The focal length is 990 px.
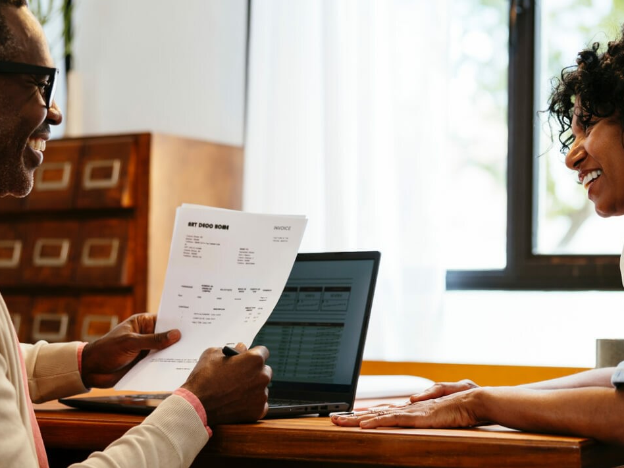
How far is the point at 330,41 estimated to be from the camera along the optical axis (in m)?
3.28

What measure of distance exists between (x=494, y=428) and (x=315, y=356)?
0.39 metres

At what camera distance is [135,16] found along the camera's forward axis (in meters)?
4.01

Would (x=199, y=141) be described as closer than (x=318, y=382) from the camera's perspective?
No

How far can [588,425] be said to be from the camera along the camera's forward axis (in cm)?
120

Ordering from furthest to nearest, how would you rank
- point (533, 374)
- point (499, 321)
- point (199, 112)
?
point (199, 112) → point (499, 321) → point (533, 374)

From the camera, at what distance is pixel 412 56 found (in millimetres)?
3168

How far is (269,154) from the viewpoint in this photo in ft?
11.0

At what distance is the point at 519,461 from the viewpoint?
3.75ft

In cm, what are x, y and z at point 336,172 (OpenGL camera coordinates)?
(8, 20, -322)

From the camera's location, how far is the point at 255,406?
4.45ft

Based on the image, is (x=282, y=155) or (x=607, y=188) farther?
(x=282, y=155)

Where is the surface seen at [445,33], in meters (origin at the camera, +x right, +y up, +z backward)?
(0.42, 0.63, -3.14)

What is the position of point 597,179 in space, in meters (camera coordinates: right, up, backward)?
(0.45, 0.09, -1.56)

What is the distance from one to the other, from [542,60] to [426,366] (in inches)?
44.6

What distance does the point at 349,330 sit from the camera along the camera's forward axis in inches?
62.6

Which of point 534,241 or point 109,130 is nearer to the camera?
point 534,241

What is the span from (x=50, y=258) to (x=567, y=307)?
174 cm

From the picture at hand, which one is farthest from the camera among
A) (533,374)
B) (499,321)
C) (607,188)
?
(499,321)

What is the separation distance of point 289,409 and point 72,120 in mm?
2856

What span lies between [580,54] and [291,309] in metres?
0.63

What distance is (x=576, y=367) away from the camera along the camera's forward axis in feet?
8.66

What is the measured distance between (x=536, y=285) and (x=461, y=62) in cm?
80
